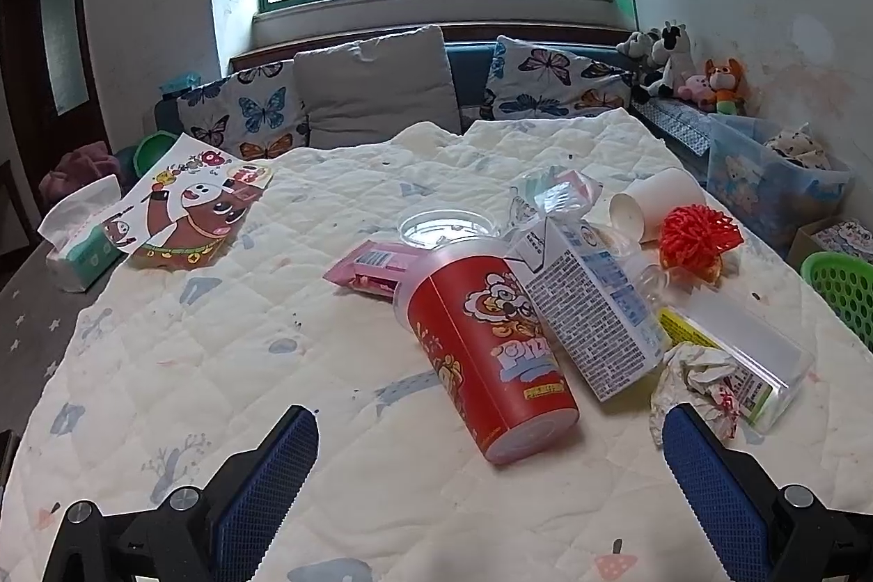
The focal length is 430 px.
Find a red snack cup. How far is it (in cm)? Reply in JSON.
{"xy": [496, 351], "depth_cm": 21.7}
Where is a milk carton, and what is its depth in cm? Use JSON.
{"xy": [590, 310], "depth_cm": 23.6}
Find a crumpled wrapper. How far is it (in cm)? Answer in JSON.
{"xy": [697, 379], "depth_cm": 21.3}
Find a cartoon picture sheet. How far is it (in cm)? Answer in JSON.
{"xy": [193, 212], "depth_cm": 45.3}
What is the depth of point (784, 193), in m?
0.90
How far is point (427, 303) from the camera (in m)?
0.25
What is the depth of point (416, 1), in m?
1.94
